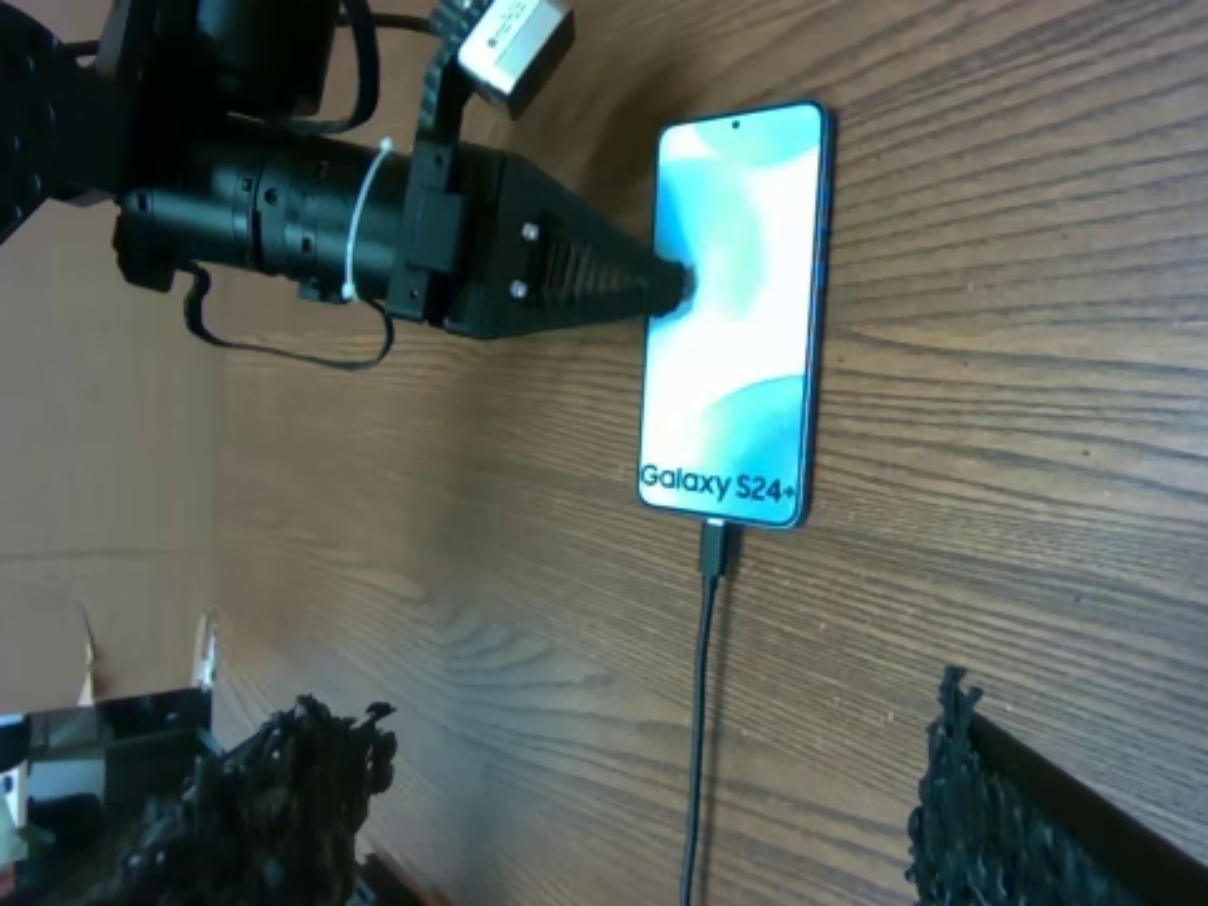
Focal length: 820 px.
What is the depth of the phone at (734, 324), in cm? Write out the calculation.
Real size ≈ 16.0 cm
Edges: (722, 519), (748, 112)
Apparent size = √((748 - 722)² + (519 - 112)²) = 408 px
Distance = focal length · real size / apparent size = 820 · 16.0 / 408 = 32.2 cm
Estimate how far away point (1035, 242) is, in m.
0.247
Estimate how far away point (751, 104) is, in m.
0.330
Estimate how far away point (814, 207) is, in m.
0.295
